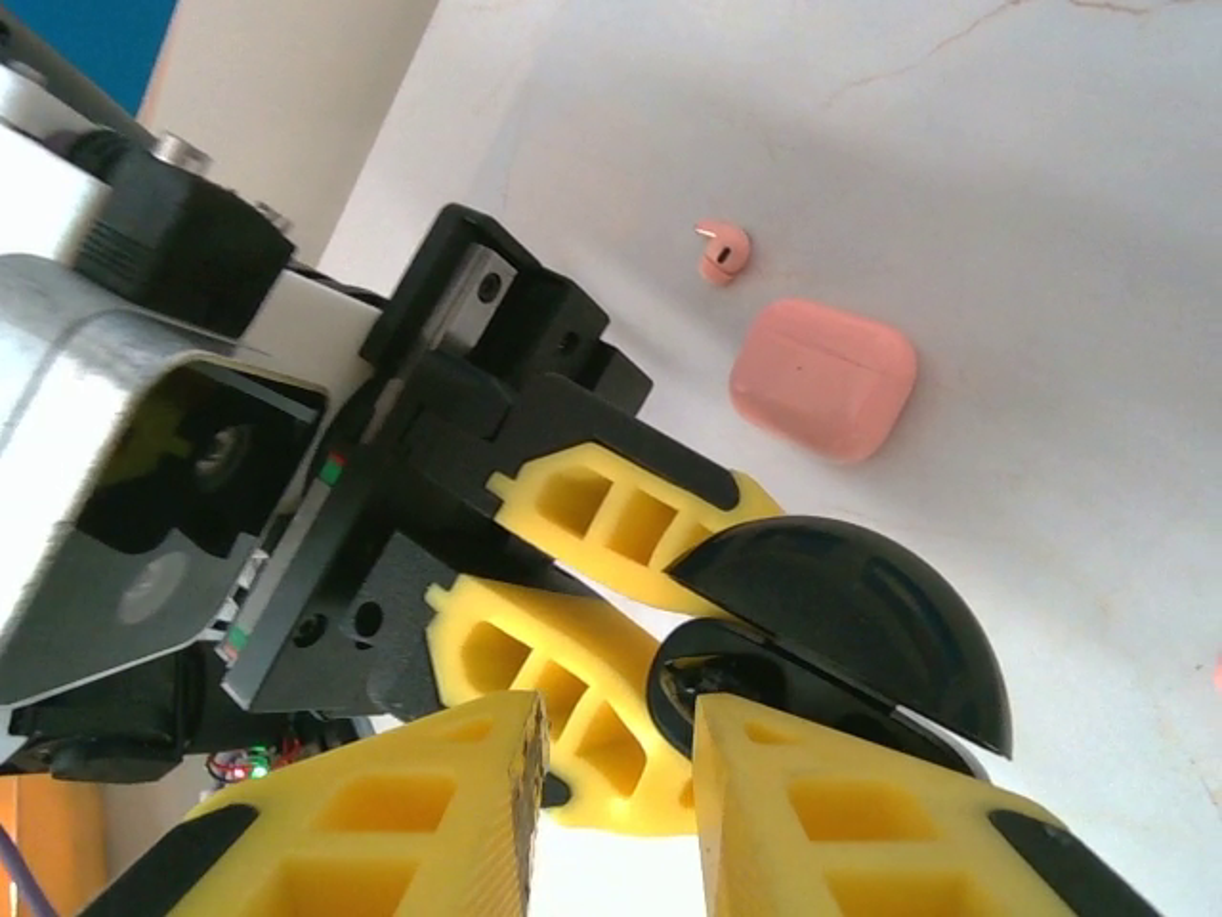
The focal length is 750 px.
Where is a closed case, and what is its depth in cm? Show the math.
Pixel: (825, 379)
Edge pixels: (744, 344), (904, 410)
Span in the image = √((904 - 744)² + (410 - 344)²) = 173 px
Real span ≈ 5.7 cm
Depth = focal length × real span / span in the image = 750 × 5.7 / 173 = 24.7 cm
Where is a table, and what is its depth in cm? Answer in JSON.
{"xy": [1070, 230], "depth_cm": 20.7}
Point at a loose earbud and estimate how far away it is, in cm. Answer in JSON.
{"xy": [724, 251], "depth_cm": 27.9}
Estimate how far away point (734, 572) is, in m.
0.10
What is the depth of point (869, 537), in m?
0.10
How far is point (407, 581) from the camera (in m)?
0.13
